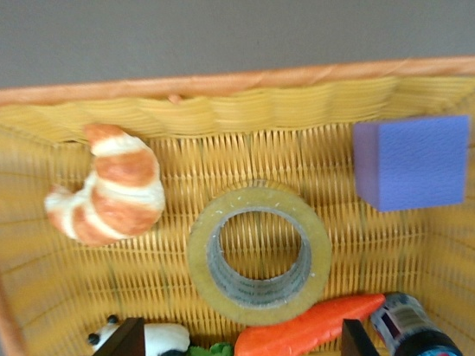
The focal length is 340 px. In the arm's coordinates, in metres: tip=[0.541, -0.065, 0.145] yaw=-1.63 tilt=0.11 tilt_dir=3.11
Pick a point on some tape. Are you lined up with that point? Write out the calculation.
Tape: pixel (272, 300)
Where the gripper would land: (252, 248)
Error right in the picture ≈ 0.017 m
Error up in the picture ≈ -0.032 m
Picture right, in the arm's axes = (cos(yaw), sin(yaw)) = (cos(-1.63), sin(-1.63)) = (-0.059, -0.998)
Picture up, in the arm's axes = (-sin(yaw), cos(yaw)) = (0.998, -0.059)
Move = error right × picture right + error up × picture up = 0.017 × (-0.059, -0.998) + (-0.032) × (0.998, -0.059) = (-0.033, -0.015) m
Goal = tip + move = (0.541, -0.065) + (-0.033, -0.015) = (0.508, -0.080) m
Length of the move = √((-0.033)² + (-0.015)²) = 0.036 m
Lined up (within 0.02 m)? 0.036 ≥ 0.02, so no
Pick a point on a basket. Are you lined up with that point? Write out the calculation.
Basket: pixel (277, 126)
Where the gripper would land: (252, 248)
Error right in the picture ≈ 0.024 m
Error up in the picture ≈ 0.109 m
Picture right, in the arm's axes = (cos(yaw), sin(yaw)) = (cos(-1.63), sin(-1.63)) = (-0.059, -0.998)
Picture up, in the arm's axes = (-sin(yaw), cos(yaw)) = (0.998, -0.059)
Move = error right × picture right + error up × picture up = 0.024 × (-0.059, -0.998) + 0.109 × (0.998, -0.059) = (0.107, -0.030) m
Goal = tip + move = (0.541, -0.065) + (0.107, -0.030) = (0.648, -0.095) m
Length of the move = √(0.107² + (-0.030)²) = 0.111 m
Lined up (within 0.02 m)? 0.111 ≥ 0.02, so no
